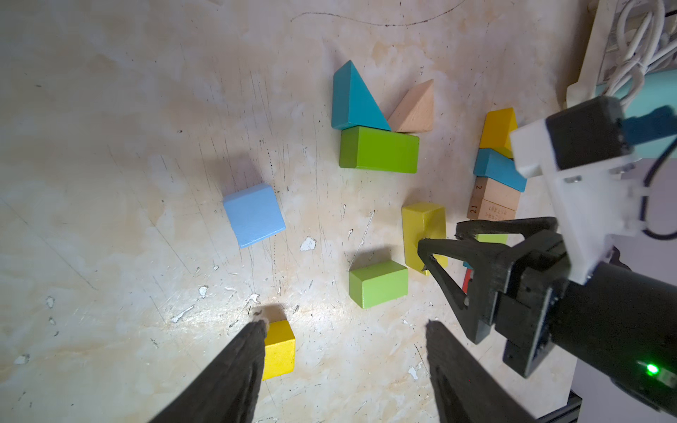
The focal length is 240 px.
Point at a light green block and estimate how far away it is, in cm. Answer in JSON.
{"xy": [372, 148], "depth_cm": 18.1}
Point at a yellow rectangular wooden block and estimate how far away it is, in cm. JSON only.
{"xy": [280, 341], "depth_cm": 17.1}
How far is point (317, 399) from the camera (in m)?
0.22
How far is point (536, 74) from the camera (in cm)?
32.1
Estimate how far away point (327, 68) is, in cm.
18.9
